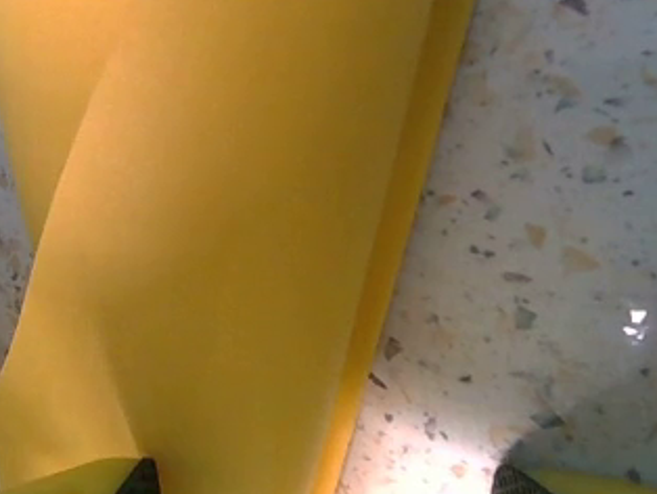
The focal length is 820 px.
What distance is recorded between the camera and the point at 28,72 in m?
0.105

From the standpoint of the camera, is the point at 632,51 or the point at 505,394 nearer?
the point at 632,51

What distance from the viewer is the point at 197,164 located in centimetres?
8.7

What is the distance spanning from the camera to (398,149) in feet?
0.267

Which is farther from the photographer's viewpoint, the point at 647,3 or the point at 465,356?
the point at 465,356

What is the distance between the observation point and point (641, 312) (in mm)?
76

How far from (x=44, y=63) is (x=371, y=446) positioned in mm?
63

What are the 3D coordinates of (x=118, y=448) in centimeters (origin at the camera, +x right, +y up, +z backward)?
(-2.6, -2.5, -10.3)

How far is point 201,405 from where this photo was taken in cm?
9.7

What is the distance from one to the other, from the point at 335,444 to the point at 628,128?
53 mm

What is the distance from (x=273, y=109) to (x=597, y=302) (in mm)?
36

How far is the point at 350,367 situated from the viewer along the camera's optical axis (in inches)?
3.76

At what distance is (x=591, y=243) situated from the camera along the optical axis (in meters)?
0.076

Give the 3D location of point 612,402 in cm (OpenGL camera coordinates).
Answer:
(2.8, -1.5, -8.2)

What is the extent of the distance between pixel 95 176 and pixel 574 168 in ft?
0.172

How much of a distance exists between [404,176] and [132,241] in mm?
33

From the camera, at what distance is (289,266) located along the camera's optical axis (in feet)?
0.287

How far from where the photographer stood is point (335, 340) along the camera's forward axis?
0.291 feet

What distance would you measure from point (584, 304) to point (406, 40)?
0.030 meters

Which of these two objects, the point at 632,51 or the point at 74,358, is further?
the point at 74,358

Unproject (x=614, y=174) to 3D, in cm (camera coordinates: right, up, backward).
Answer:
(2.5, 0.6, -7.2)
